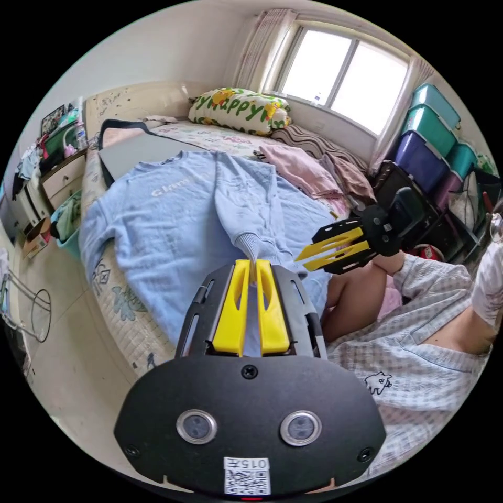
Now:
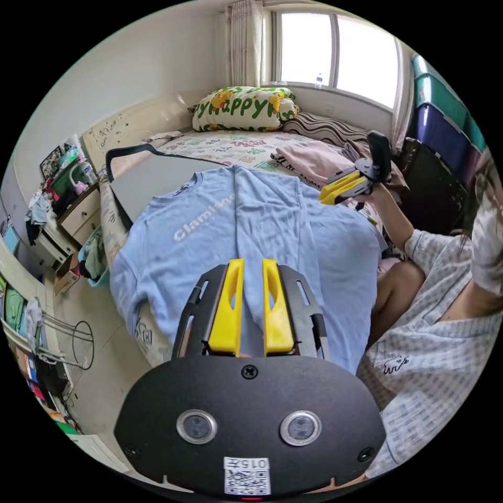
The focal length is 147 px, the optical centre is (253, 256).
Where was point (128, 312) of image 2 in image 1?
[91, 251]
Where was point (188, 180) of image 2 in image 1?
[174, 156]
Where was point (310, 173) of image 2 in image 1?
[285, 171]
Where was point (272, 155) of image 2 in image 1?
[254, 151]
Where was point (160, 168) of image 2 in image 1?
[149, 145]
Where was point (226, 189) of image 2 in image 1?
[206, 167]
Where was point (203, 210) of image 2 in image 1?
[183, 178]
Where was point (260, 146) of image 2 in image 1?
[245, 144]
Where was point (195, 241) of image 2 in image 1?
[170, 198]
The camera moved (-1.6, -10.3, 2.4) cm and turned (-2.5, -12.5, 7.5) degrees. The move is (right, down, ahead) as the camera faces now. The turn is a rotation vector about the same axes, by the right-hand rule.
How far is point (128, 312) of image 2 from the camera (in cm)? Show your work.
Match in image 1: (91, 251)
Lens distortion: too large to triangulate
Depth ≈ 24.1 cm
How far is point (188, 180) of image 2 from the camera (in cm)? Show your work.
Match in image 1: (174, 156)
Lens distortion: too large to triangulate
Depth ≈ 52.1 cm
